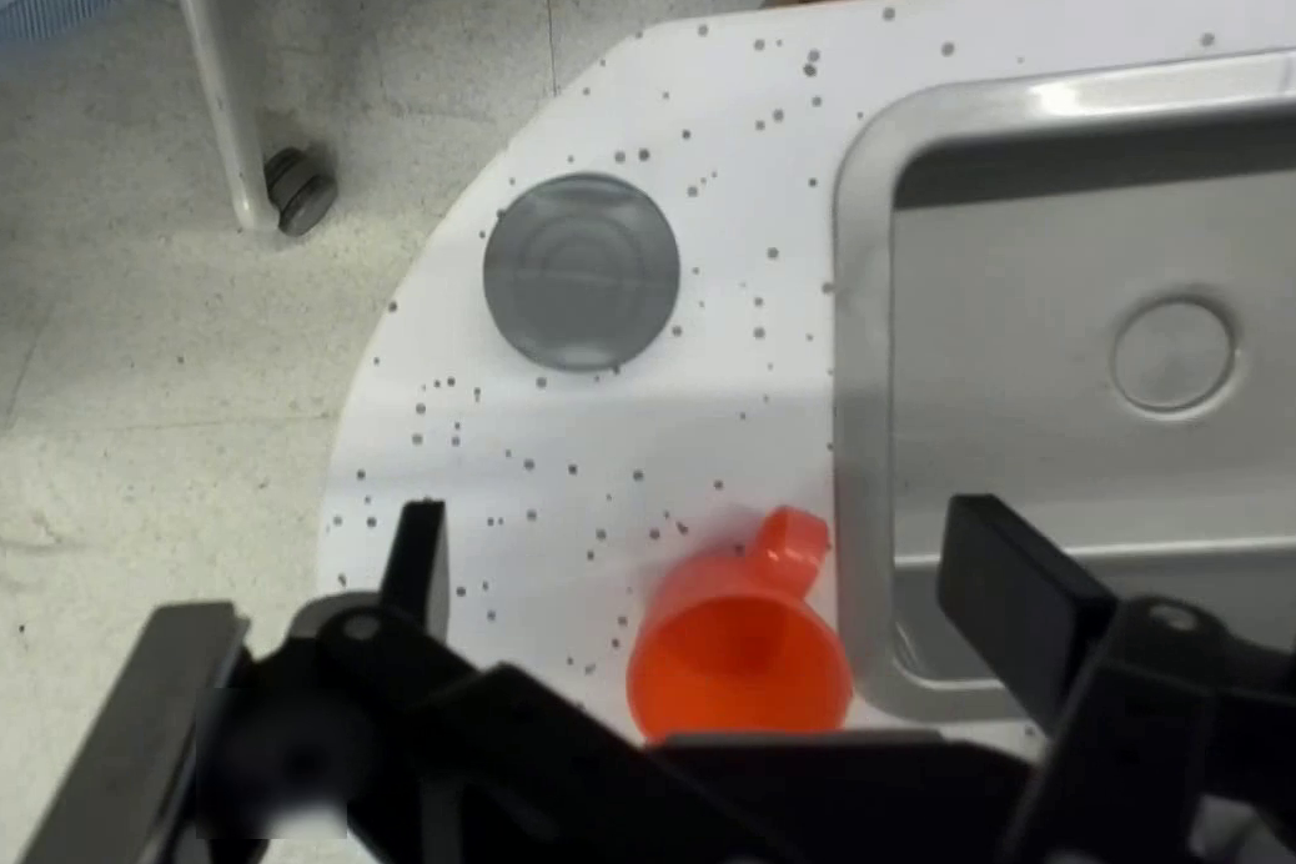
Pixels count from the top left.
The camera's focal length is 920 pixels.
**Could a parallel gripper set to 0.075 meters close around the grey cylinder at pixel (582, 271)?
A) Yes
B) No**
A) Yes

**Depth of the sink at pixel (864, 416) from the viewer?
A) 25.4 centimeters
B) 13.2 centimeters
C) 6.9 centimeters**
A) 25.4 centimeters

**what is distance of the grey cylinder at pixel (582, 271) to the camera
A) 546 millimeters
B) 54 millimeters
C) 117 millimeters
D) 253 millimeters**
D) 253 millimeters

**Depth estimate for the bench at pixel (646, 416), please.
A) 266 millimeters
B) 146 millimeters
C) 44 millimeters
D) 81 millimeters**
A) 266 millimeters

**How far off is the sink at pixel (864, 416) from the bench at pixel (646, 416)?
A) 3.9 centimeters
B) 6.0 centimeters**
B) 6.0 centimeters

